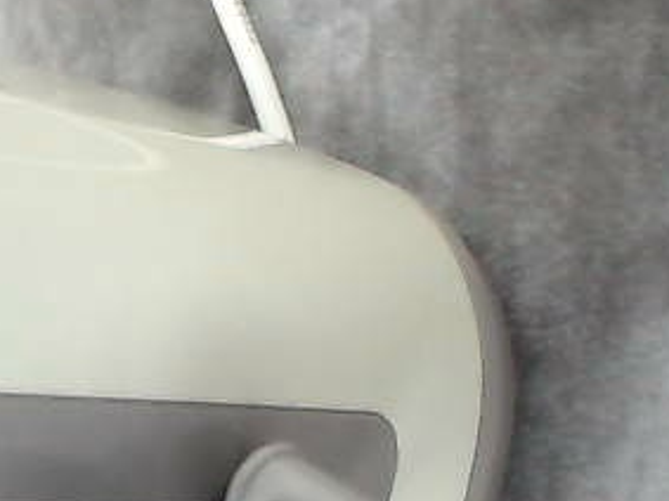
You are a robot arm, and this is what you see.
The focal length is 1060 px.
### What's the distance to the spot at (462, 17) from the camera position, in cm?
22.9 cm

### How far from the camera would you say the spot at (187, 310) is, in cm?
14.2 cm

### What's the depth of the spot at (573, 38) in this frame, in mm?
208 mm

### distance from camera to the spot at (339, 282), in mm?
165 mm

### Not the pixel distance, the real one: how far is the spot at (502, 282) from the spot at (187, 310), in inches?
3.4 in

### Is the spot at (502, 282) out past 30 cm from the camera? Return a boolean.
false

